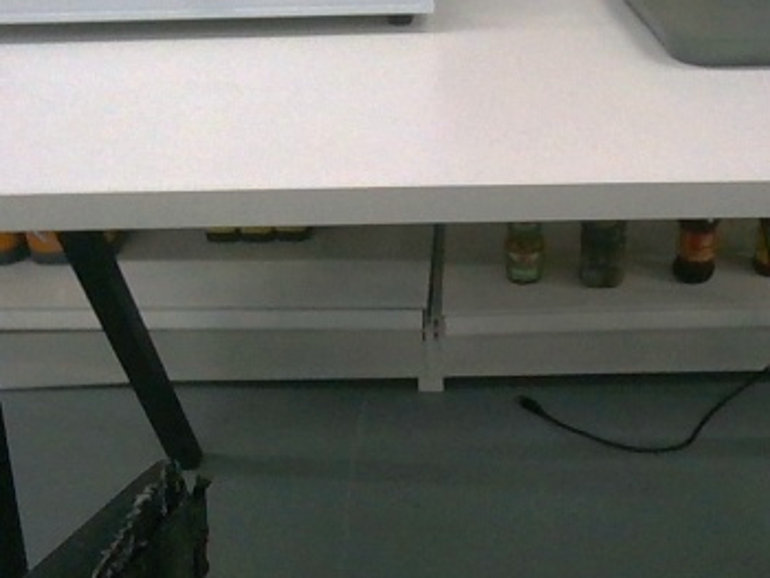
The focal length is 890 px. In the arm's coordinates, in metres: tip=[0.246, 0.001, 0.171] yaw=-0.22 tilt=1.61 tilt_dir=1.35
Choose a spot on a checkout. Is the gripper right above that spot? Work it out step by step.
Checkout: at (304, 108)
Going straight down, the gripper lands: below the image
Error right in the image ≈ -0.099 m
Error up in the image ≈ 0.420 m
Image right, in the arm's axes = (cos(yaw), sin(yaw)) = (cos(-0.22), sin(-0.22)) = (0.976, -0.218)
Image up, in the arm's axes = (-sin(yaw), cos(yaw)) = (0.218, 0.976)
Move = error right × image right + error up × image up = -0.099 × (0.976, -0.218) + 0.420 × (0.218, 0.976) = (-0.005, 0.432) m
New position = tip + move = (0.246, 0.001) + (-0.005, 0.432) = (0.241, 0.433) m
Distance to move = √((-0.005)² + 0.432²) = 0.432 m
Lined up (within 0.02 m)? 0.432 ≥ 0.02, so no
